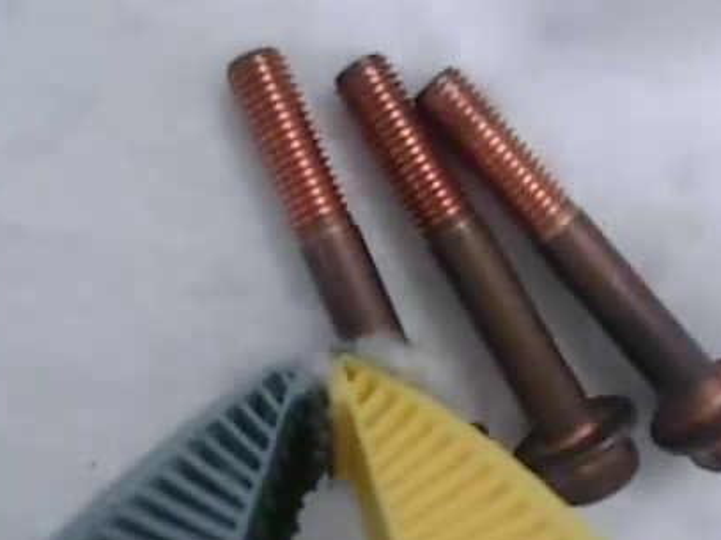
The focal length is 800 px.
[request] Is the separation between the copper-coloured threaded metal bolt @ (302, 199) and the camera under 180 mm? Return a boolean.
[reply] true
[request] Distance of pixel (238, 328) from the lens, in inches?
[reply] Close to 5.1 in.
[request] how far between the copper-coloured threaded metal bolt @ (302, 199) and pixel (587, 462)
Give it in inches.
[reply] They're about 2.3 in apart.
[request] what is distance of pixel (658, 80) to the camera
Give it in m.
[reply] It's 0.130 m away.
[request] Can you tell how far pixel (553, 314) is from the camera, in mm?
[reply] Maybe 132 mm.
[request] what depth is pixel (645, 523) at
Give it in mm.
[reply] Approximately 138 mm.
